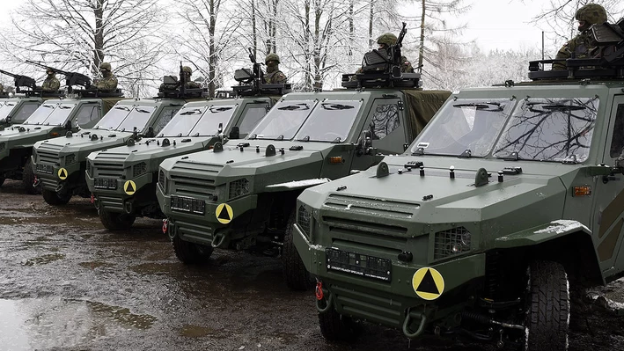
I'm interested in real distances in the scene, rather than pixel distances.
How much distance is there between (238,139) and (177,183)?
2153mm

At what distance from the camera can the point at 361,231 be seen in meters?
4.63

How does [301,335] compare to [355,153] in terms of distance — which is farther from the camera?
[355,153]

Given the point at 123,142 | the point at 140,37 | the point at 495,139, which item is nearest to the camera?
the point at 495,139

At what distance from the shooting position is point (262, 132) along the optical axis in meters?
9.05

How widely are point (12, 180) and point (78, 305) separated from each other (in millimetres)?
11831

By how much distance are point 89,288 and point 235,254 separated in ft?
7.37

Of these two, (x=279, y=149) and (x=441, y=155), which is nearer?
(x=441, y=155)

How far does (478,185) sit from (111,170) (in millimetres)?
6077

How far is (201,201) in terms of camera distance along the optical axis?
726 cm

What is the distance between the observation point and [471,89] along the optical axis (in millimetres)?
6170

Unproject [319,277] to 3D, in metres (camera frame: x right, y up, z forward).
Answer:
(0.05, -0.69, 4.86)

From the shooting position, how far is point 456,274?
4258 millimetres

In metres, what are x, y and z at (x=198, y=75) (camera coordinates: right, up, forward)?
(-3.80, 3.35, 23.78)

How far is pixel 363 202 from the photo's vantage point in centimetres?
473

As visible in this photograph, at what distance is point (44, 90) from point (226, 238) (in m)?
12.4

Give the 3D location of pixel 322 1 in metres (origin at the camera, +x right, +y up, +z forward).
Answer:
(0.32, 5.30, 21.67)

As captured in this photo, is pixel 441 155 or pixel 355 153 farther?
pixel 355 153

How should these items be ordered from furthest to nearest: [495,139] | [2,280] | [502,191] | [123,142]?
[123,142] → [2,280] → [495,139] → [502,191]

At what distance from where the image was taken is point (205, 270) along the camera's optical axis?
319 inches

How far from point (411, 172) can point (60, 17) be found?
22.0m

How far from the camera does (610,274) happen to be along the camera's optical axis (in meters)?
5.36

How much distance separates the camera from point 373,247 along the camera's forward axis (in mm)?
4561
